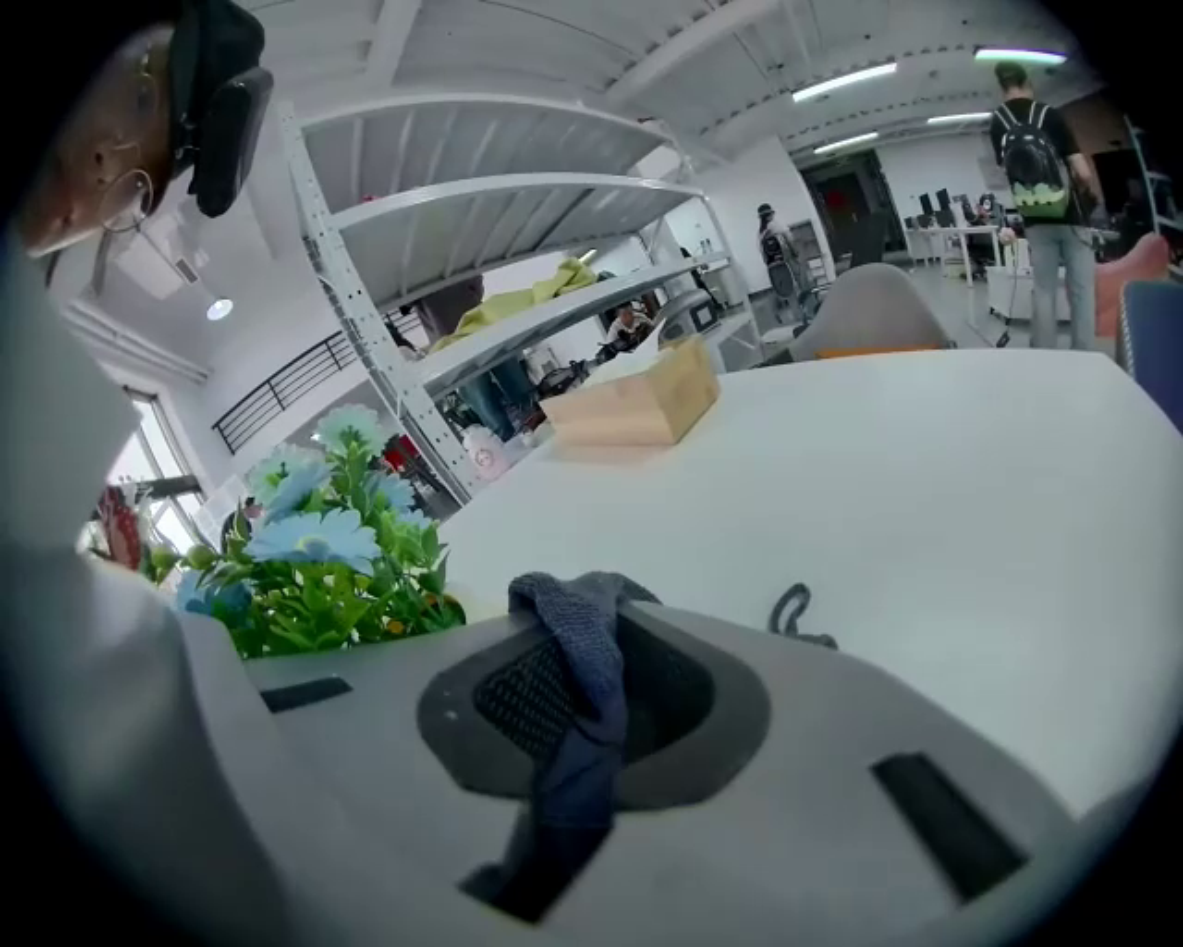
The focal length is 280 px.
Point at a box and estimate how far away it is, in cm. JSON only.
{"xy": [651, 405], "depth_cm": 26.4}
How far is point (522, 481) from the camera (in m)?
0.416
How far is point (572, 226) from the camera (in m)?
1.143
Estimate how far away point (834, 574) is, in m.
0.105
